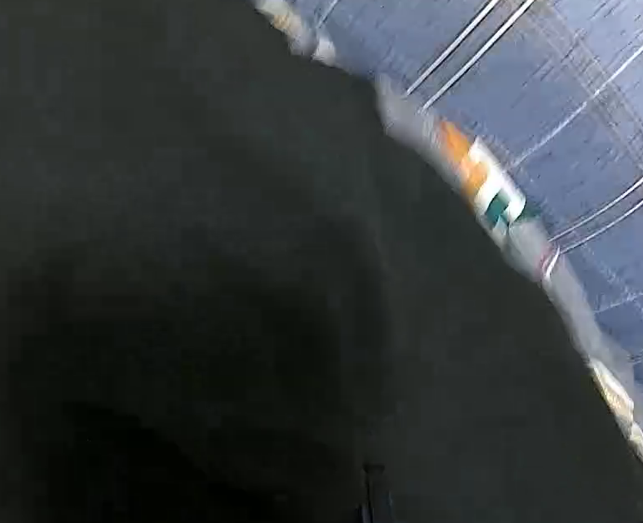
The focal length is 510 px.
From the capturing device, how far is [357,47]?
0.28m

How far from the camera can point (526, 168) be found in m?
0.31

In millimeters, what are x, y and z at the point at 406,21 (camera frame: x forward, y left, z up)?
(267, -46, 138)

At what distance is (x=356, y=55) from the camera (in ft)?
0.94

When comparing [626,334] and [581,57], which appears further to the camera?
[626,334]

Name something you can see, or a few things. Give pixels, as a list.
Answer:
- black pants (77, 202)

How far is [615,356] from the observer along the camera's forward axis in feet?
1.20

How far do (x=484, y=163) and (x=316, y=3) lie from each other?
0.14 m

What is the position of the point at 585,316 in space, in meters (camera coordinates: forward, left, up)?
(0.353, -0.200, -0.036)

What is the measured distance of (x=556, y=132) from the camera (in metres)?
0.29

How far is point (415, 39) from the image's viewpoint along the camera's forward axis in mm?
273

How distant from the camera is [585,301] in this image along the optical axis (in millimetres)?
359

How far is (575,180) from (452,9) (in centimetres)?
13.5

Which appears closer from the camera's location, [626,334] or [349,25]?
[349,25]

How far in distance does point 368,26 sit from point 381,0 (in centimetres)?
1.8

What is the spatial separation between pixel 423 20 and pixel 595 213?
6.72 inches

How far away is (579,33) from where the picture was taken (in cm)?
25.1
